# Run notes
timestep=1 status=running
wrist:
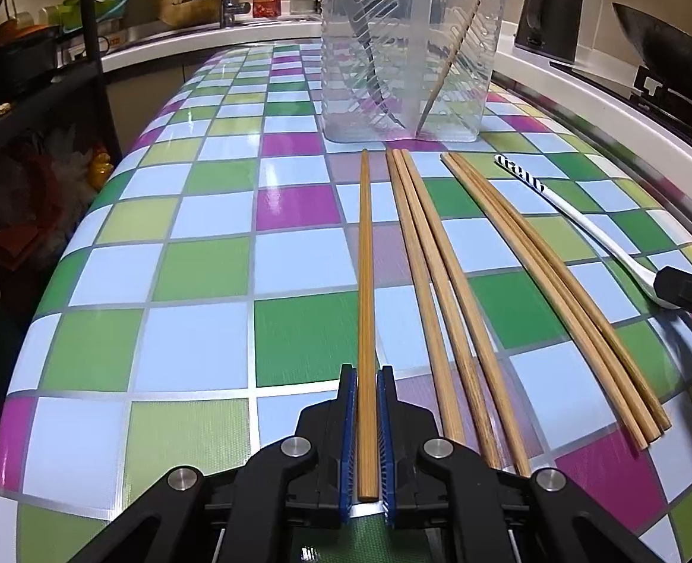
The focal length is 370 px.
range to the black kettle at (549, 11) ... 538mm
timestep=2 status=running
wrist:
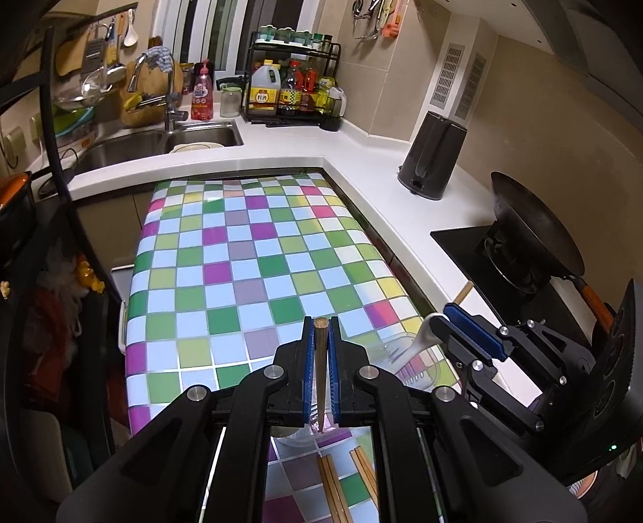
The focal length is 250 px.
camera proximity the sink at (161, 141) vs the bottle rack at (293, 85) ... The sink
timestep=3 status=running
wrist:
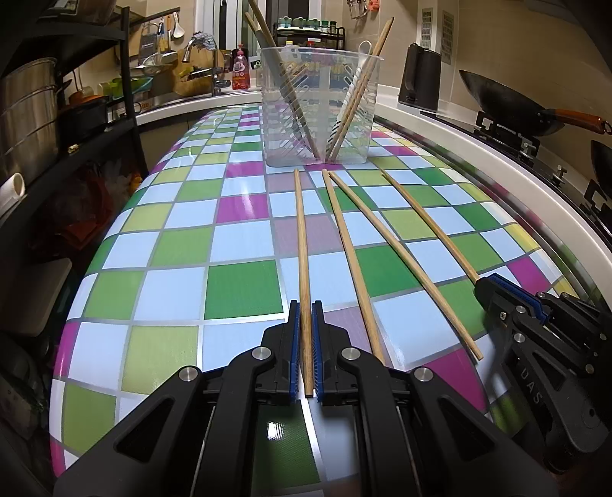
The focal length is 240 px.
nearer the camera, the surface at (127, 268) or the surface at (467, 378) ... The surface at (467, 378)
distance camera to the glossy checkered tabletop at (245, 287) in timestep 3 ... 144mm
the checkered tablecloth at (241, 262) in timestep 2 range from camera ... 427mm
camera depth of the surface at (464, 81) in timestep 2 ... 610mm
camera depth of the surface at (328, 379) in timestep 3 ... 68mm
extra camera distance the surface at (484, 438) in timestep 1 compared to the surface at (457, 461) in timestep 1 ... 43mm
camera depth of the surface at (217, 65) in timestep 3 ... 903mm
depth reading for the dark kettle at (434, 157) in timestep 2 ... 575mm
